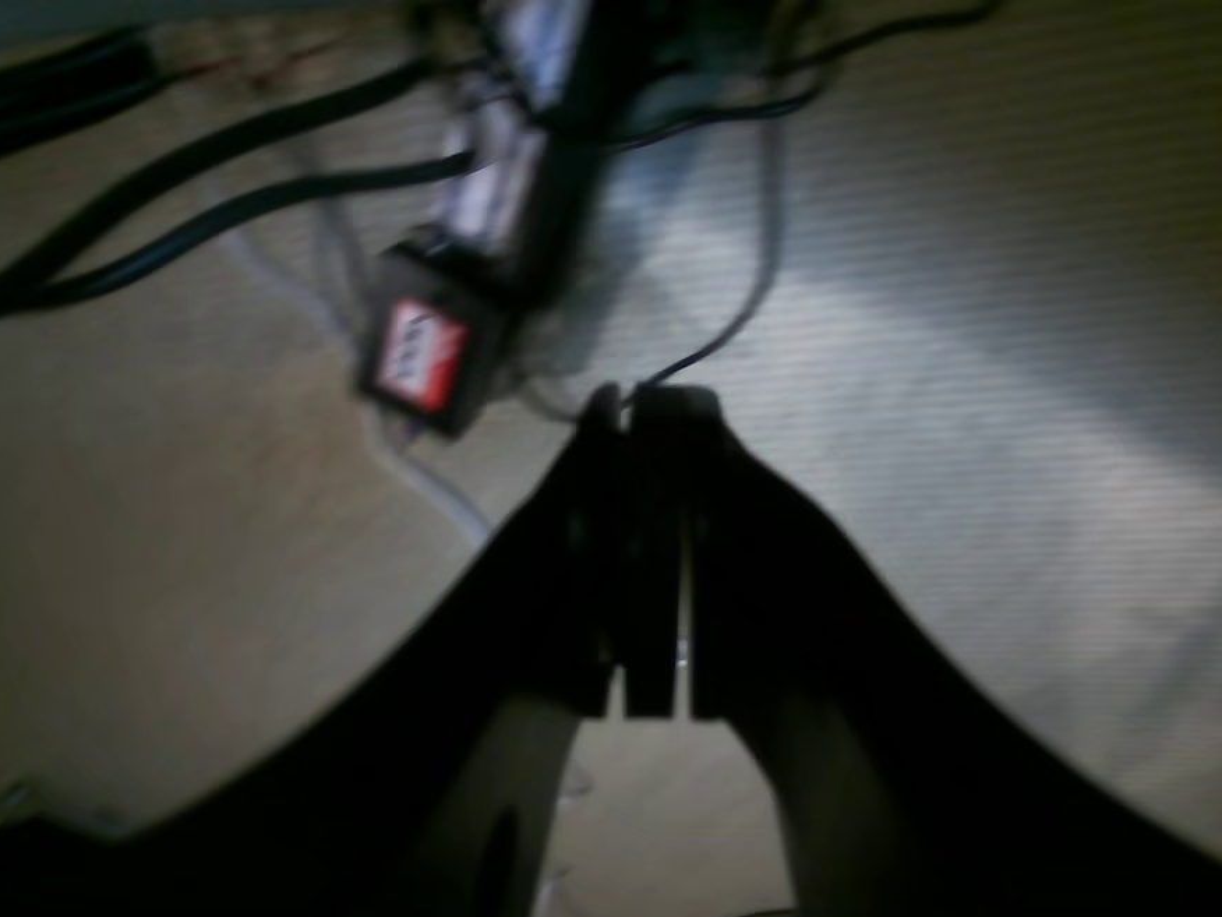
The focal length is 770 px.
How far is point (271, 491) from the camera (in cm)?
70.9
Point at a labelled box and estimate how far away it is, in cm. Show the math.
Location: (421, 355)
Edges: (404, 413), (462, 250)
Span in pixels = √((462 − 404)² + (413 − 250)²) = 173 px
Real span ≈ 12.4 cm
Distance from the camera = focal length × real span ÷ span in pixels = 770 × 12.4 ÷ 173 = 55.2 cm
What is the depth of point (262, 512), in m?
0.724
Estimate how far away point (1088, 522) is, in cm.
56.3
